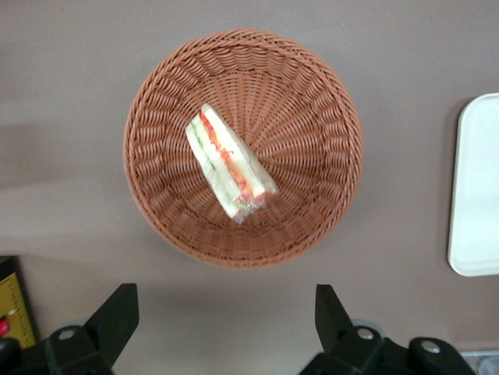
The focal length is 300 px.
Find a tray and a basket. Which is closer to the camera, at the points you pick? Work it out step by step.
Tray: at (475, 195), depth ≈ 43.4 cm
Basket: at (327, 101), depth ≈ 36.0 cm
Comparison: 36.0 < 43.4
Answer: basket
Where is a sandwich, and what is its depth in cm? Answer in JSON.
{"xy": [229, 164], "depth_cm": 32.4}
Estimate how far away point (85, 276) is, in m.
0.475
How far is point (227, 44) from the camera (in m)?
0.333
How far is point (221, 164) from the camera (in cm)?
32.8
